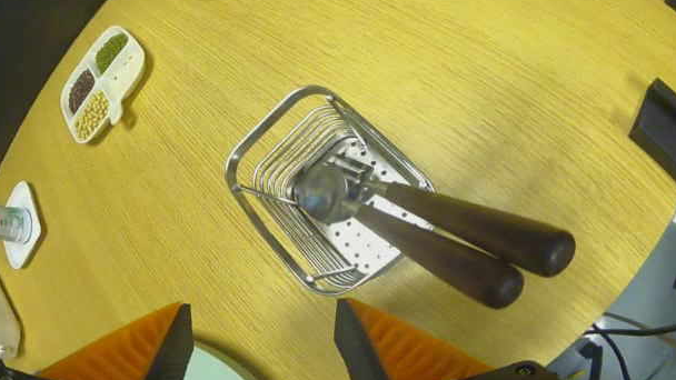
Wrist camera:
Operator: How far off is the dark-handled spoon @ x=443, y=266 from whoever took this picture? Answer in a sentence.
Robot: I'd say 0.108 m.
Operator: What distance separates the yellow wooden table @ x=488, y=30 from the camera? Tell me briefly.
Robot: Approximately 0.240 m.
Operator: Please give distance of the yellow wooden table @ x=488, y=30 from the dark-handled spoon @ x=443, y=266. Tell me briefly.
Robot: 0.227 m or so.
